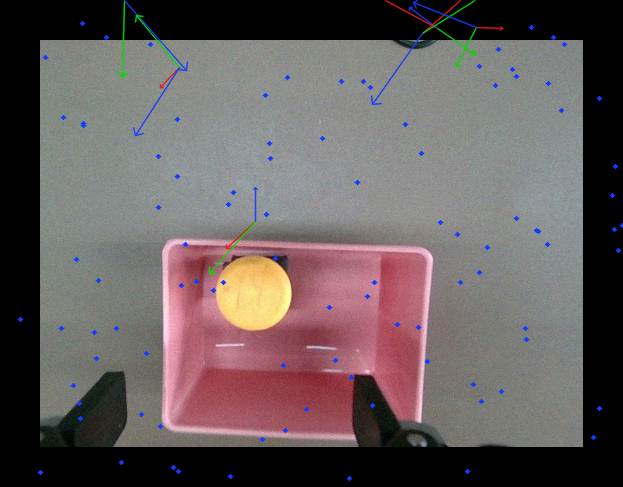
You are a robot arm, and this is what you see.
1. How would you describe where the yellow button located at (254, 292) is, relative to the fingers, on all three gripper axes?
4 millimeters right, 31 millimeters up, 35 millimeters forward
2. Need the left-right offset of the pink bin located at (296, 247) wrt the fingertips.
26 millimeters right
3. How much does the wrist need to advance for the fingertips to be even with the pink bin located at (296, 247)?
Around 50 millimeters
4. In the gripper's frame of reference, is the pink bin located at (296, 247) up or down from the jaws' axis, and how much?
52 millimeters up
